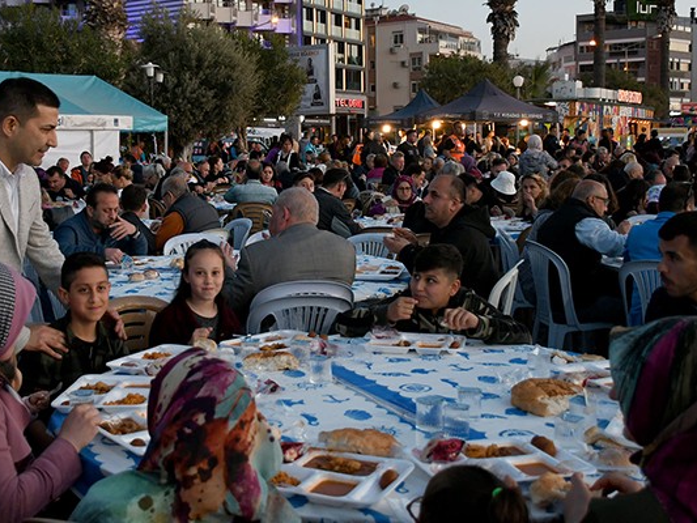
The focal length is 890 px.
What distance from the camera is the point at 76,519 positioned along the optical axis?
2.07m

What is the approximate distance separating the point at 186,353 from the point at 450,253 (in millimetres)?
2582

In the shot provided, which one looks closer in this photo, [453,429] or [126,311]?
[453,429]

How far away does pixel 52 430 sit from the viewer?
3.30 meters

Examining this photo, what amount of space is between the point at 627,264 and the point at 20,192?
163 inches

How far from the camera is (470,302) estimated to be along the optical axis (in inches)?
187

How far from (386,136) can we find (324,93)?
18528mm

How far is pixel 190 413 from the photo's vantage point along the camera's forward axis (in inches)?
80.5

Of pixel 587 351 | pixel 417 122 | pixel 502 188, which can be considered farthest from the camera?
pixel 417 122

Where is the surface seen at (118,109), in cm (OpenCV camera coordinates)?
(-645, -427, 2482)

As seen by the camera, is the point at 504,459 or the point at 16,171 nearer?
the point at 504,459

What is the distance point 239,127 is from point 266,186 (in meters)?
24.9

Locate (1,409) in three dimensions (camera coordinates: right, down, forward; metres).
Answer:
(-1.04, 0.45, 2.64)

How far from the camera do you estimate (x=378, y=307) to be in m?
4.70

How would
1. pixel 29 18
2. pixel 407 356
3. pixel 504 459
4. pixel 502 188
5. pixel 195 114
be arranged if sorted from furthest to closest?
pixel 29 18 > pixel 195 114 > pixel 502 188 > pixel 407 356 > pixel 504 459

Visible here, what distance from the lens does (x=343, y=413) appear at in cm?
337

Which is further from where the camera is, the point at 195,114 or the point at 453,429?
the point at 195,114

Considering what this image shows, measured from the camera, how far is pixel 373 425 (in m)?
3.22

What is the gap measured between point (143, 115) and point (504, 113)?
1004 centimetres

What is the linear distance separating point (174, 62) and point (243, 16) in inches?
1382

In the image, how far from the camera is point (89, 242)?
732 centimetres

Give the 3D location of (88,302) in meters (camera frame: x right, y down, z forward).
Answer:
(-1.26, 0.20, 4.27)

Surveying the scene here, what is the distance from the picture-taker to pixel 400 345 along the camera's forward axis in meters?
4.28
